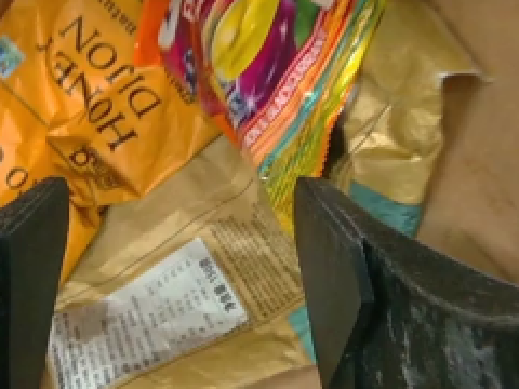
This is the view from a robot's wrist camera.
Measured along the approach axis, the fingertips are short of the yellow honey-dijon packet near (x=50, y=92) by 135 millimeters.
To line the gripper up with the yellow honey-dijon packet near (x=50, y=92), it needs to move 78 millimeters to the left.
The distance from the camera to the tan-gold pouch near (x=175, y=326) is 258 millimeters.
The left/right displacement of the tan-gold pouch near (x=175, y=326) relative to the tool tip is 7 millimeters to the left.
